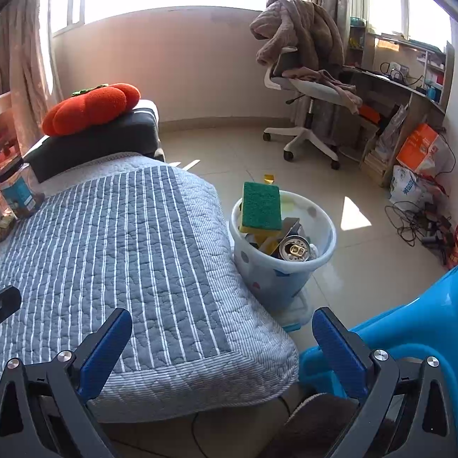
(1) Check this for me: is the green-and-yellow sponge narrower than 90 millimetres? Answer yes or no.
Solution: Yes
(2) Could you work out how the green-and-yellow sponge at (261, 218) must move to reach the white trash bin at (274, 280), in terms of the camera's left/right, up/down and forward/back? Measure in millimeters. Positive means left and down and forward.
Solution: [-28, +96, +28]
